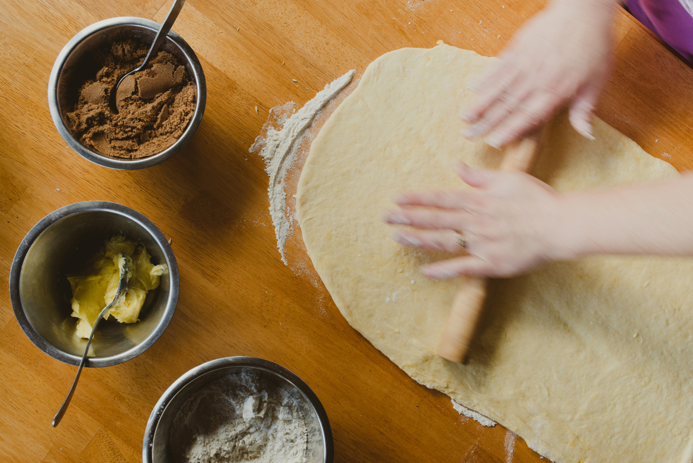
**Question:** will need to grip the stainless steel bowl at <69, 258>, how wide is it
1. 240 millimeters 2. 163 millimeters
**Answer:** 2

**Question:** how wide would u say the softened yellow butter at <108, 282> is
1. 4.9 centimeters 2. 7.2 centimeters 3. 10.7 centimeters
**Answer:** 2

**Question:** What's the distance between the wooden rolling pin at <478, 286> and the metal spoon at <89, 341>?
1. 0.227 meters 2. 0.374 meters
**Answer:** 2

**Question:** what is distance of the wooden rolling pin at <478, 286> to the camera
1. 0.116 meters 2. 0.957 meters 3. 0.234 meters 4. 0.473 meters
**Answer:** 4

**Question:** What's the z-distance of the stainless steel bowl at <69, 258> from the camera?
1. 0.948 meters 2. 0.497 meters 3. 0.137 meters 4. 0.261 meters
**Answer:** 2

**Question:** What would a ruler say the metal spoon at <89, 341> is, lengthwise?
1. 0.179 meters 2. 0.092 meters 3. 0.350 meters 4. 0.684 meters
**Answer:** 1

